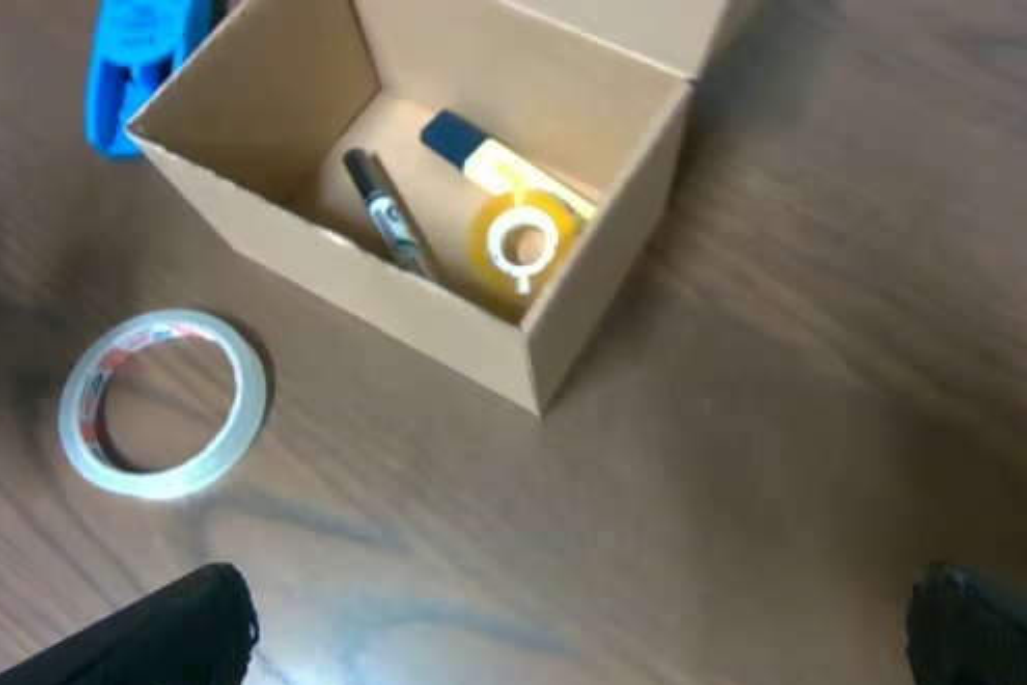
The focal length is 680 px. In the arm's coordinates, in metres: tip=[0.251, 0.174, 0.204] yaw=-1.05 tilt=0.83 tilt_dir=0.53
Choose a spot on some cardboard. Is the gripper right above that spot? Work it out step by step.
Cardboard: at (320, 79)
Going straight down, the gripper lands at: (580, 642)
Offset right in the picture ≈ -0.135 m
Offset up in the picture ≈ 0.270 m
Picture right, in the arm's axes = (cos(yaw), sin(yaw)) = (cos(-1.05), sin(-1.05)) = (0.498, -0.867)
Picture up, in the arm's axes = (-sin(yaw), cos(yaw)) = (0.867, 0.498)
Move = offset right × picture right + offset up × picture up = -0.135 × (0.498, -0.867) + 0.270 × (0.867, 0.498) = (0.167, 0.252) m
New position = tip + move = (0.251, 0.174) + (0.167, 0.252) = (0.418, 0.426) m
Length of the move = √(0.167² + 0.252²) = 0.302 m
Lined up (within 0.02 m)? 0.302 ≥ 0.02, so no
